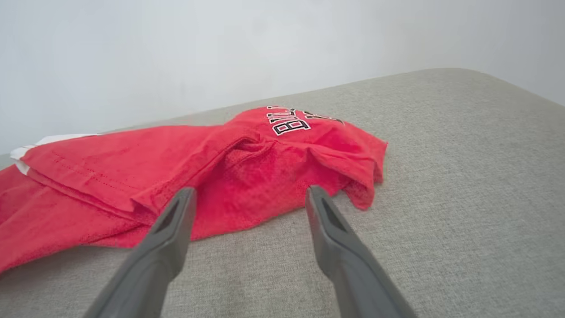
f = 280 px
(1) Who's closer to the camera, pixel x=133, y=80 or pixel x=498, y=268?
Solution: pixel x=498, y=268
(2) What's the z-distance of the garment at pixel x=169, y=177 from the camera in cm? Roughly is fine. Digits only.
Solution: 17
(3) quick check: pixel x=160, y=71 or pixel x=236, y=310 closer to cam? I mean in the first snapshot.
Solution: pixel x=236, y=310
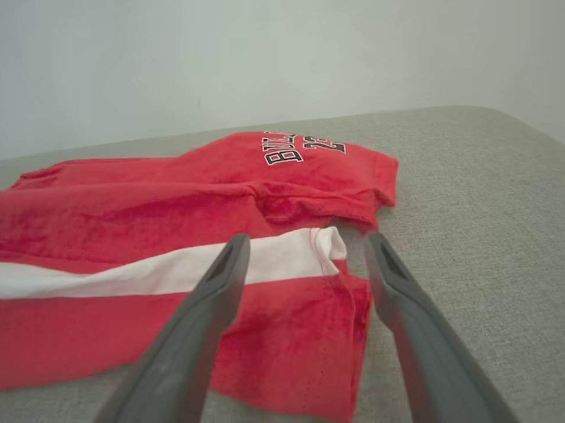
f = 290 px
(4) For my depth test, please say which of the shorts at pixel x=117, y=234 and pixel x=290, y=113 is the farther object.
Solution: pixel x=290, y=113
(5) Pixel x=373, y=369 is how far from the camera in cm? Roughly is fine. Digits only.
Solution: 13
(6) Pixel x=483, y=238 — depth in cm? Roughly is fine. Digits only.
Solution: 18
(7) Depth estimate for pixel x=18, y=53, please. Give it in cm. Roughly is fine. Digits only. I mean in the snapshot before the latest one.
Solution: 50
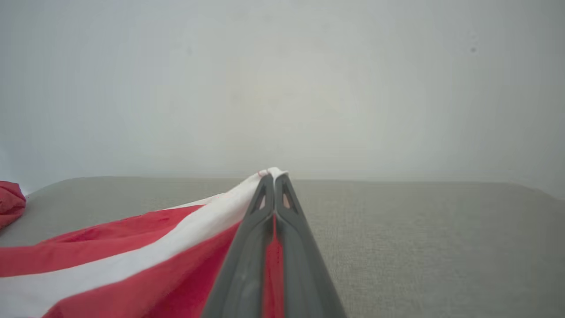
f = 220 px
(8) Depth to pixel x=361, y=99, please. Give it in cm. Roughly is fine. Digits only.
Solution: 47
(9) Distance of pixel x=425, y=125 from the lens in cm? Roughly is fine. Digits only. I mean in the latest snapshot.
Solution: 46
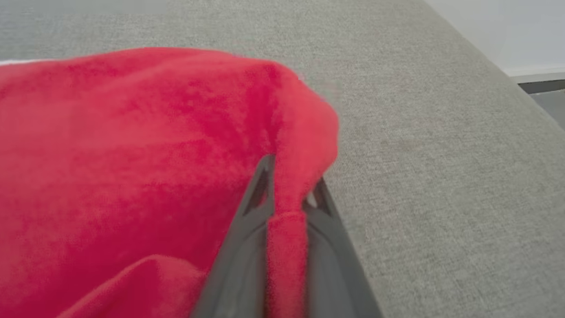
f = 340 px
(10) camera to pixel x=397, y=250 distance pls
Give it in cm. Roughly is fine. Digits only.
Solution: 14
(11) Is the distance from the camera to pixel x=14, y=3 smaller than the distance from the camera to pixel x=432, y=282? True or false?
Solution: False
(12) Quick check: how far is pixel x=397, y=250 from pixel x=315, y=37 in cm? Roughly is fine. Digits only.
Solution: 18
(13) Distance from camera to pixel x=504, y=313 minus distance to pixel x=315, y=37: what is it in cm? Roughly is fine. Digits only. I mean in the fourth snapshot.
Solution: -13
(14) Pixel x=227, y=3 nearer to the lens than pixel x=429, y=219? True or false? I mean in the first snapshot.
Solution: False
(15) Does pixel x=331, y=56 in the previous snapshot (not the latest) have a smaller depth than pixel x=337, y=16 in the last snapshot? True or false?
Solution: False
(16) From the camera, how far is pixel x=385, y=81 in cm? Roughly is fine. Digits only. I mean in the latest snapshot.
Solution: 23
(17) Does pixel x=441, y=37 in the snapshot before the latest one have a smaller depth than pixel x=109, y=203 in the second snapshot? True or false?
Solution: False
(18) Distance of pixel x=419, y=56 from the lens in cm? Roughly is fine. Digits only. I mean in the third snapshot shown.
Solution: 41
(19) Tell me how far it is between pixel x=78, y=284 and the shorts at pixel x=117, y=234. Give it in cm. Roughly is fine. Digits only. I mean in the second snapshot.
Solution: 4
